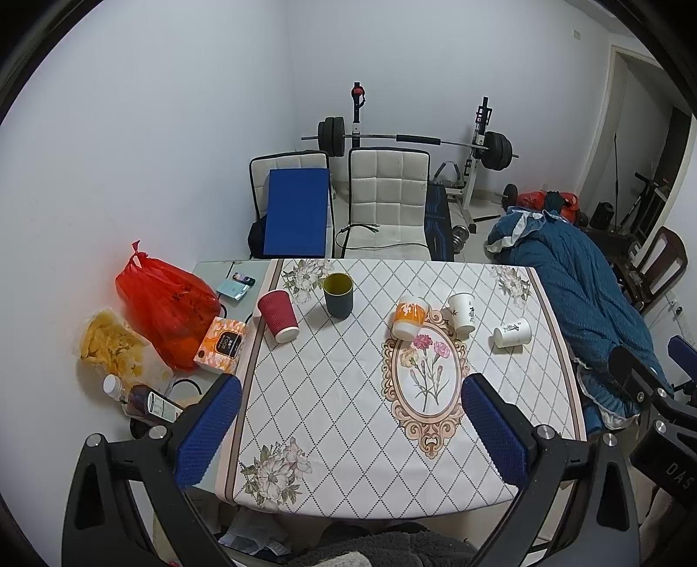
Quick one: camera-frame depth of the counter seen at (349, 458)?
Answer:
0.46 m
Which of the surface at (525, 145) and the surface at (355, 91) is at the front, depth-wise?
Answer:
the surface at (355, 91)
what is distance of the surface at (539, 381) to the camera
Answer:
0.52 m
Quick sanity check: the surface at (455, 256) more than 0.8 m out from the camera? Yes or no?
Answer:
yes
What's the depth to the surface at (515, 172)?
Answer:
2.03 m
